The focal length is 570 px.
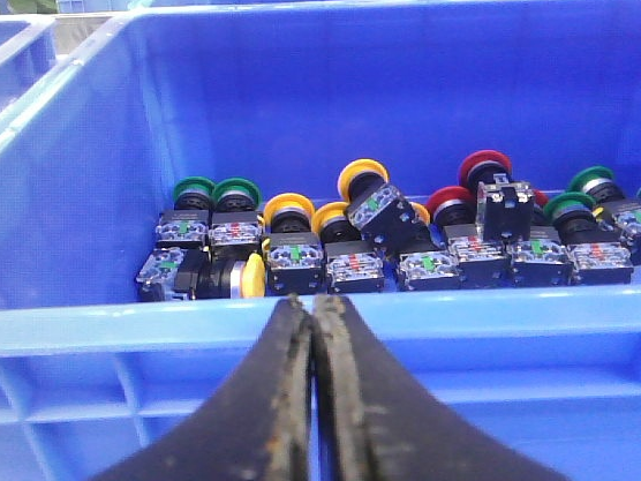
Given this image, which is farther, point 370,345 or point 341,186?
point 341,186

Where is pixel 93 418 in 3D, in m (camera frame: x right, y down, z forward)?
(-0.059, 0.046, 0.151)

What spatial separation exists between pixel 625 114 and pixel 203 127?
32.2cm

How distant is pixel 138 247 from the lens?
36.4 cm

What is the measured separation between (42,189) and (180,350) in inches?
5.72

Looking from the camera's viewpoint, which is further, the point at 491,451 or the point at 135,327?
the point at 135,327

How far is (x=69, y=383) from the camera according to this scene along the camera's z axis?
0.148m

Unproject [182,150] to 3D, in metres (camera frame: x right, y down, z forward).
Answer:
(-0.106, -0.069, 0.432)

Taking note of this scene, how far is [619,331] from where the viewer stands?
0.142m

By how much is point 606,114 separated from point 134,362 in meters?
0.416

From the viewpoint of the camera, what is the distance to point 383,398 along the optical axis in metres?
0.078

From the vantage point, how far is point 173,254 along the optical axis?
0.366 meters

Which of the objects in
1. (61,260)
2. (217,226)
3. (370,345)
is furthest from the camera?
(217,226)

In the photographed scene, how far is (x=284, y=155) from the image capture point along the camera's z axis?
1.450ft

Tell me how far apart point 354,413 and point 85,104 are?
0.883 ft

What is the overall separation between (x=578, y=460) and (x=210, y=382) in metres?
0.122

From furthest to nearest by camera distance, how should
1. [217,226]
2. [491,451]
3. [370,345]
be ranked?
[217,226] > [370,345] > [491,451]

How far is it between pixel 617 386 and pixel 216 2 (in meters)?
0.614

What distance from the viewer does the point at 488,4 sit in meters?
0.386

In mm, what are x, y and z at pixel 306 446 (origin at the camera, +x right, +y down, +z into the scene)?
(-2, 28, 79)

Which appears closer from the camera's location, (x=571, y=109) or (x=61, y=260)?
(x=61, y=260)

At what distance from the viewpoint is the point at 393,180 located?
461 mm

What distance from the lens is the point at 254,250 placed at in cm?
37.8
